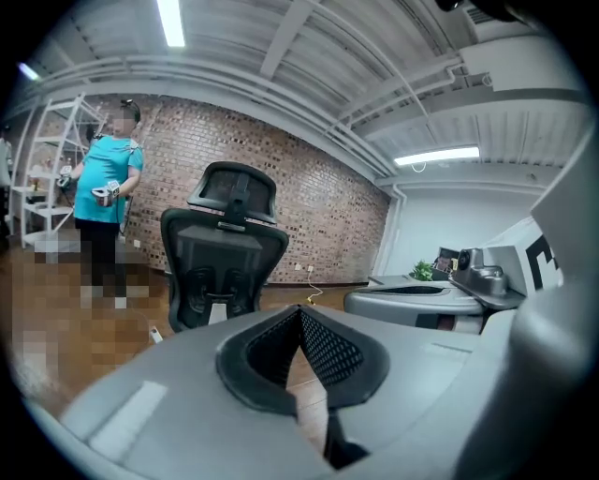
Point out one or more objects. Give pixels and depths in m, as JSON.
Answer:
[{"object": "chair", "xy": [223, 255], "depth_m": 0.527}]

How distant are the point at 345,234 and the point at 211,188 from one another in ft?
8.55

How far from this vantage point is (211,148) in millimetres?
1415

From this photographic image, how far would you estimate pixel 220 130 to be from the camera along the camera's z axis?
140.7 centimetres

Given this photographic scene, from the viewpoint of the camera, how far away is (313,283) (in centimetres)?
257.0

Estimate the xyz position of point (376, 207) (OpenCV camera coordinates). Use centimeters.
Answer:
(182.4, -75.7, 309.0)

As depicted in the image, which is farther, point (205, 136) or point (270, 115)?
point (270, 115)

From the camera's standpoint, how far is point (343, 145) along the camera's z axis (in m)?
2.04

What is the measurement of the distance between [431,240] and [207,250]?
3404 mm

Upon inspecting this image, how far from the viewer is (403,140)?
6.156ft

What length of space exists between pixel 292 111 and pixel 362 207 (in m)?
2.22

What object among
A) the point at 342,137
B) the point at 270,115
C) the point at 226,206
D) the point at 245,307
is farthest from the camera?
the point at 342,137

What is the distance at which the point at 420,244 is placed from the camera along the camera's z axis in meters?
2.37

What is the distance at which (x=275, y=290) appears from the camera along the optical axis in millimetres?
2144

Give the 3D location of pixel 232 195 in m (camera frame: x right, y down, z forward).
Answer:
(-0.222, -0.144, 0.428)

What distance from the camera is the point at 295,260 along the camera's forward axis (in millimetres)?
2294

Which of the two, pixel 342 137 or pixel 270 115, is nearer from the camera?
pixel 270 115

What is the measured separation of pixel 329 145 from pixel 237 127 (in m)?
1.52
